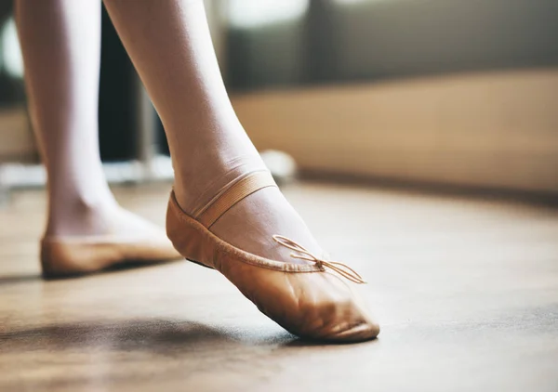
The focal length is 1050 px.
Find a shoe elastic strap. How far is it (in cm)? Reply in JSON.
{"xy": [235, 195], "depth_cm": 88.6}
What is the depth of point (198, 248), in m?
0.905
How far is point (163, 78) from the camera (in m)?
0.908
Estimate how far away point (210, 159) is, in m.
0.896
